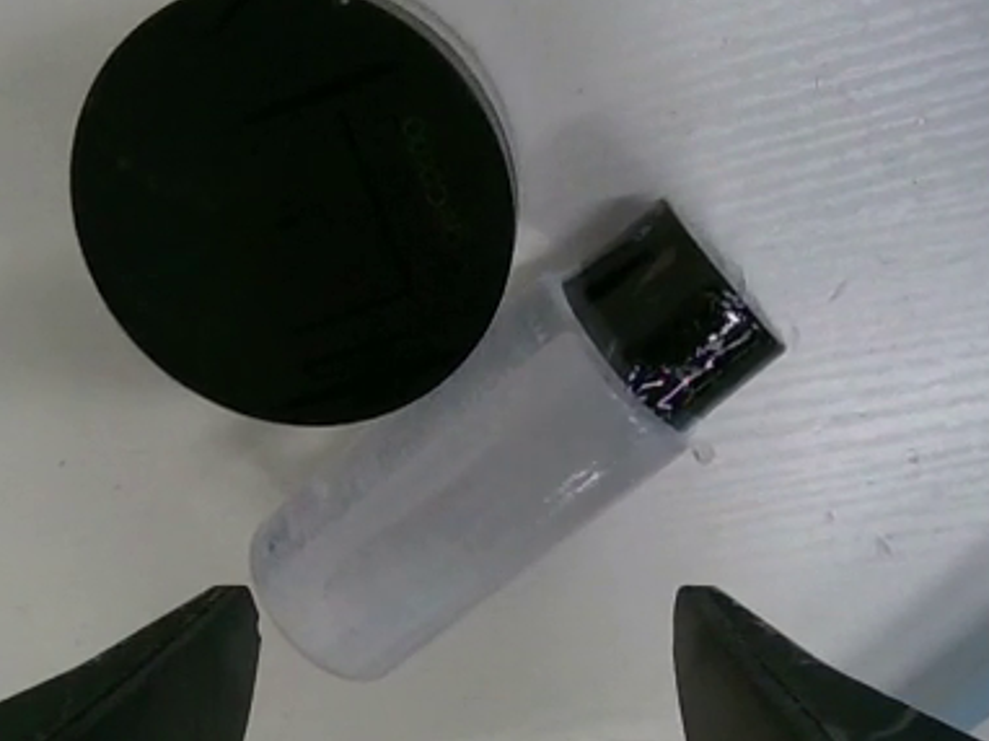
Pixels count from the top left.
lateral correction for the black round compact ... left
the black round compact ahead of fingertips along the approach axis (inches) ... 1.5
